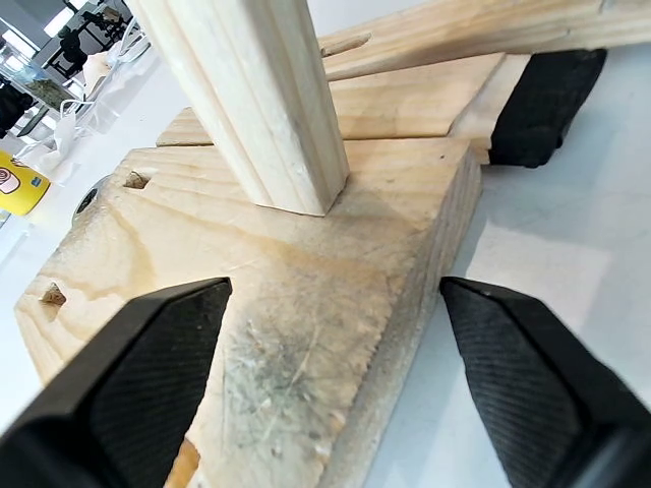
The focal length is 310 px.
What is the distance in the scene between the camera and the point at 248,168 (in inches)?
4.46

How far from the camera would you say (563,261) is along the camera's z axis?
0.103 metres

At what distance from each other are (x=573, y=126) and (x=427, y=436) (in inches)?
5.08

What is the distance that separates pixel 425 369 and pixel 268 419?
0.178ft

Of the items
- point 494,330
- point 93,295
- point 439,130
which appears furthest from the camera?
point 93,295

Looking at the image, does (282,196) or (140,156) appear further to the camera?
(140,156)

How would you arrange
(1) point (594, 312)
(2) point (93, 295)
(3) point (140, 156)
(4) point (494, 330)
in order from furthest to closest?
1. (3) point (140, 156)
2. (2) point (93, 295)
3. (1) point (594, 312)
4. (4) point (494, 330)

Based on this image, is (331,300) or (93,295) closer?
(331,300)

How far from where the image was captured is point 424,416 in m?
0.098

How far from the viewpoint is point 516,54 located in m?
0.130

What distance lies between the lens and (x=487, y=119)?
114mm

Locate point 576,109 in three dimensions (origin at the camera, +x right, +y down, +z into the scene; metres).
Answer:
(0.084, -0.054, 0.106)

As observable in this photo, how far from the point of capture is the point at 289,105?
93 millimetres

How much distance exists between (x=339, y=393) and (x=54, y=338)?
0.162 meters

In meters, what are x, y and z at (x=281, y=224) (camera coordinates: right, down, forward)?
(-0.019, -0.016, 0.117)

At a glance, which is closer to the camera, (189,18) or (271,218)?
(189,18)

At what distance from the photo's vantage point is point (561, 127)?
103mm

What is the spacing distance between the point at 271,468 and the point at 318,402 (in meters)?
0.019

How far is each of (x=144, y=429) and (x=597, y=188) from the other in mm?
151

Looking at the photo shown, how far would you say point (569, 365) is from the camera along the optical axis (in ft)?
0.178

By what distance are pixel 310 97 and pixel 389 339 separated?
0.077 metres

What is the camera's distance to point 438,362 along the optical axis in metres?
0.104

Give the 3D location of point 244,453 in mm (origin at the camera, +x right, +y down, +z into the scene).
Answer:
(-23, 49, 80)
